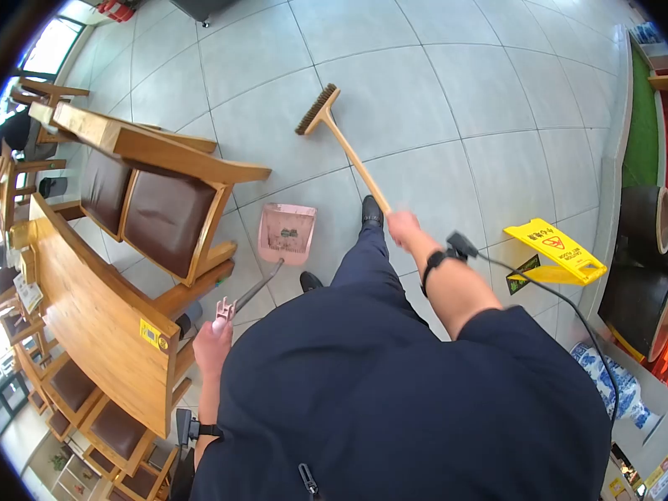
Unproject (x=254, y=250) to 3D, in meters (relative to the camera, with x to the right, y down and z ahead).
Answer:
(-0.403, -0.006, 1.266)

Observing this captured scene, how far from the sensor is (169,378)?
0.637 m

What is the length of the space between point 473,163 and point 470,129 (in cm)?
19.1

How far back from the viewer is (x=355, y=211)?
1239 mm

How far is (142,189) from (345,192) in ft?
2.982

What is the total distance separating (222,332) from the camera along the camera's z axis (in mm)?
454

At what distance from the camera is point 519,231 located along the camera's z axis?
1.128m

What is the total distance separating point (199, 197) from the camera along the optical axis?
2.573ft

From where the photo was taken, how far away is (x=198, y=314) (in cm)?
122.9

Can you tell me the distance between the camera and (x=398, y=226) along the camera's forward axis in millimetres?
538

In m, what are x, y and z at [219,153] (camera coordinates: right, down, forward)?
(-0.621, -0.531, 1.223)

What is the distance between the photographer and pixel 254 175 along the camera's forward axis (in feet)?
3.457

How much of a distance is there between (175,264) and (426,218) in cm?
116.6

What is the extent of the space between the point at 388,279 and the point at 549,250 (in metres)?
0.983

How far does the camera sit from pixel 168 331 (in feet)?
1.950

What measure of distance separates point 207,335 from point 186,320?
38.05 inches

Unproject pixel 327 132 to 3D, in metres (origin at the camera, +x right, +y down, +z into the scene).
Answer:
(-0.037, -0.582, 1.170)

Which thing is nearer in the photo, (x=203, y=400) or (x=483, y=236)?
(x=203, y=400)

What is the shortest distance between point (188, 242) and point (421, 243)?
0.787 metres
